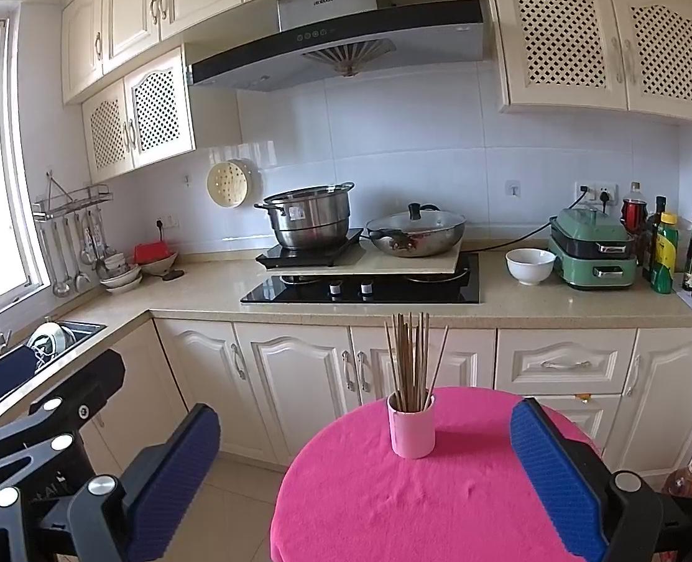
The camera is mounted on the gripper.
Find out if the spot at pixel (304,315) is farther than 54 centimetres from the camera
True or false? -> True
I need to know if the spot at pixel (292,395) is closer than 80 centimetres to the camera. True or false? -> False
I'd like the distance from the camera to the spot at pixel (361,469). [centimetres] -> Looks like 62 centimetres.
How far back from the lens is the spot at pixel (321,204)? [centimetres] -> 122 centimetres, roughly.
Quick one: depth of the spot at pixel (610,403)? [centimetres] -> It's about 90 centimetres away.
